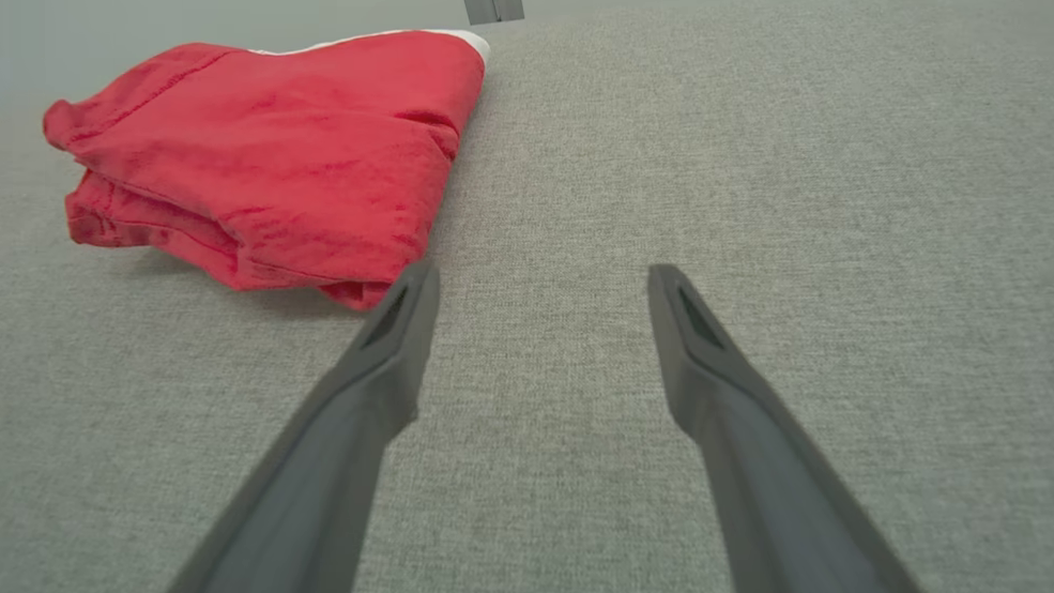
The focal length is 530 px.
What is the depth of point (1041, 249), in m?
0.16
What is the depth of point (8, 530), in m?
0.17
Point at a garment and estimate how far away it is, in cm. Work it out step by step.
Location: (264, 158)
Edges: (76, 188), (449, 166)
Span in the image = √((449 - 76)² + (188 - 166)²) = 374 px
Actual span ≈ 15.0 cm
Distance = focal length × actual span / span in the image = 530 × 15.0 / 374 = 21.3 cm
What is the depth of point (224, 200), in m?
0.18
